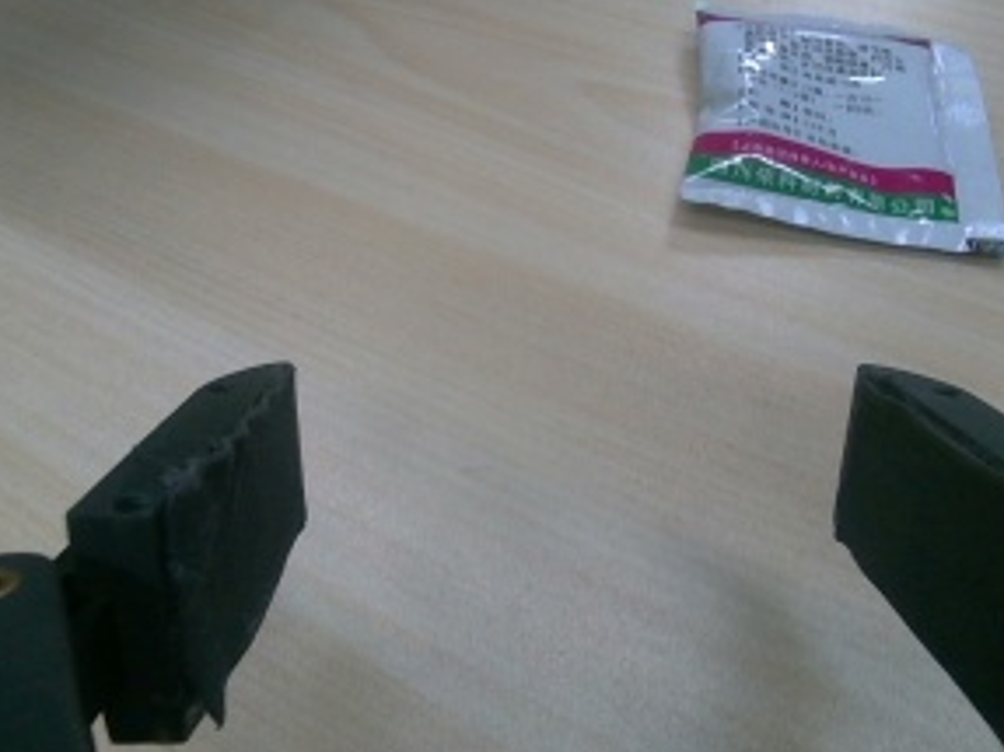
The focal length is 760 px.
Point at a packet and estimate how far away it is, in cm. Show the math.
Position in the image: (841, 148)
Edge pixels: (702, 112), (990, 148)
Size in the image = √((990 - 702)² + (148 - 112)²) = 290 px
Physical size ≈ 6.7 cm
Distance = focal length × physical size / size in the image = 760 × 6.7 / 290 = 17.6 cm
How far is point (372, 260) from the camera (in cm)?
16.3
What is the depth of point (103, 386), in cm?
14.4
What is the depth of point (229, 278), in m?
0.160
